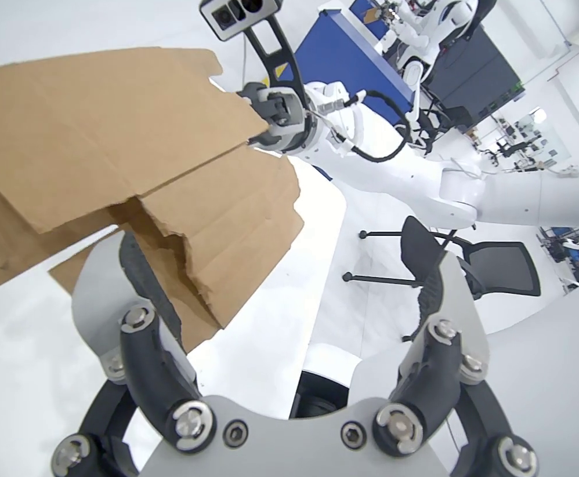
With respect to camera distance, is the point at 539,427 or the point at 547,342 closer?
the point at 539,427

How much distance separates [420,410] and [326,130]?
0.30 metres

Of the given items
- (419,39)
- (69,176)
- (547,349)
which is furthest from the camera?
(419,39)

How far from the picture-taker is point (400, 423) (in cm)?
5.6

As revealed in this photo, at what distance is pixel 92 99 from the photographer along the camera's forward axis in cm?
12.1

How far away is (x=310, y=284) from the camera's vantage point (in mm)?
587

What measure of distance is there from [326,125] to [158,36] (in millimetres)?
2090

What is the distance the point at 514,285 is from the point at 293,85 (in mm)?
1567

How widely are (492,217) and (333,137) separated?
1.066ft

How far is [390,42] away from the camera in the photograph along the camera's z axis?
2.56 meters

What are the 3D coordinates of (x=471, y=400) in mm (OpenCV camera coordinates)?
(48, 42, 69)

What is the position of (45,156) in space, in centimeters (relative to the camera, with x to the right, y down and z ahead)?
(-9.4, -3.2, 10.3)

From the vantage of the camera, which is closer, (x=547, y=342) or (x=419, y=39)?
(x=547, y=342)

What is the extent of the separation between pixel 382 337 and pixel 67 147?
180.5cm

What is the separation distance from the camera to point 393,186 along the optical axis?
1.397ft

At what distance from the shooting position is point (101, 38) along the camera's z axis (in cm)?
148.9

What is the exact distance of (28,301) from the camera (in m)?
0.32

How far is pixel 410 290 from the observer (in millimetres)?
2080

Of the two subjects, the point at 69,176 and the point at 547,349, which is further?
the point at 547,349

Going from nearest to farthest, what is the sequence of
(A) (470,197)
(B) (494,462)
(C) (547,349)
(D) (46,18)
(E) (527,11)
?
(B) (494,462)
(C) (547,349)
(A) (470,197)
(D) (46,18)
(E) (527,11)

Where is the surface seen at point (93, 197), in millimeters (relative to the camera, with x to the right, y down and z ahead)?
(-79, -16, 109)

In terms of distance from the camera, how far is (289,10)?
326.3 centimetres

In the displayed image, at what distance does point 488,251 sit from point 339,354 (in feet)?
3.87
